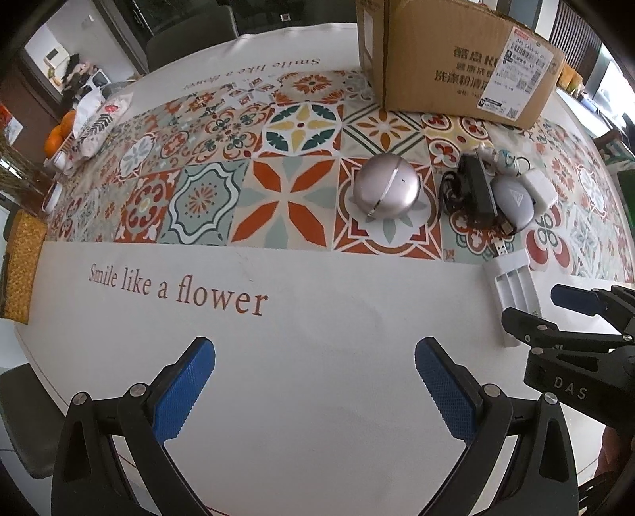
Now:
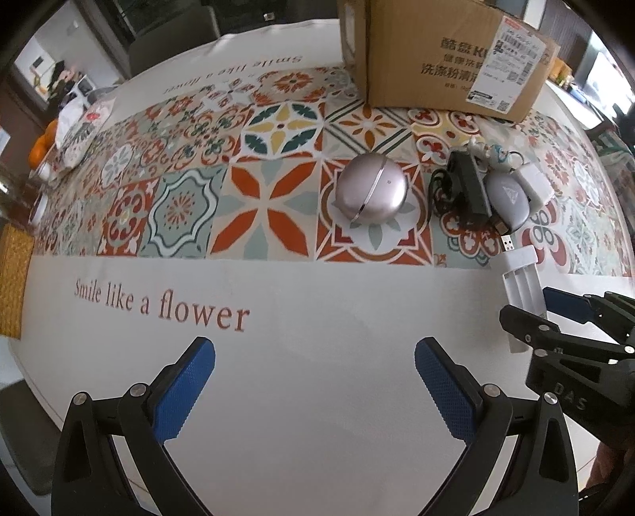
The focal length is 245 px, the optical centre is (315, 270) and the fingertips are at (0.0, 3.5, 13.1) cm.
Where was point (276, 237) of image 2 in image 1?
[295, 228]
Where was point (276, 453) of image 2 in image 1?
[284, 439]
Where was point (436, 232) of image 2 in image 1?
[445, 229]
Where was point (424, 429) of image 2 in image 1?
[430, 418]
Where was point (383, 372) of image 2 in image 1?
[393, 359]
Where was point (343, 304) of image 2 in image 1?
[357, 292]
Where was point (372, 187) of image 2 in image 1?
[387, 185]
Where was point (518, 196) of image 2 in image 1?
[523, 199]
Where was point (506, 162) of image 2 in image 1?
[513, 166]
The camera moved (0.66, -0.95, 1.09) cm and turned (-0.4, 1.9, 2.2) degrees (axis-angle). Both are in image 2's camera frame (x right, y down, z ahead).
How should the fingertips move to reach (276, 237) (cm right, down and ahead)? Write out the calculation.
Same point in image 1: (295, 228)
Lens distortion: small
With the camera's turn undone = (295, 228) rotated by (0.4, -1.9, -2.2) degrees = (285, 227)
Disparity in y = 227 − 237 = -10 px
Pixels from centre = 227 − 270 = -43 px
Depth = (focal length × move down − pixels from centre × move ahead) / disparity = (245 × (-0.95) − (-43) × 1.09) / (-10) = (-232.75 − (-46.87)) / (-10) = -185.88 / (-10) = 18.6 cm
Right of the camera = (x − centre x) × depth / focal length = (276 − 315) × 18.6 / 245 = -3.0 cm
Down from the camera = (y − centre y) × depth / focal length = (237 − 270) × 18.6 / 245 = -2.5 cm
From the fingertips = (right, down, depth) − fingertips = (-3.0, -2.5, 18.6) − (0.0, 3.5, 13.1) = (-3.0, -6.0, 5.5) cm
Between the fingers? no
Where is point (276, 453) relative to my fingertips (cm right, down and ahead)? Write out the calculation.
Same point in image 1: (284, 439)
Lens distortion: too large to triangulate
Depth ≈ 14.4 cm
Right of the camera ≈ -2.9 cm
Down from the camera ≈ 13.8 cm
From the fingertips = (right, down, depth) − fingertips = (-2.9, 13.8, 14.4) − (0.0, 3.5, 13.1) = (-2.9, 10.3, 1.3) cm
Between the fingers? no
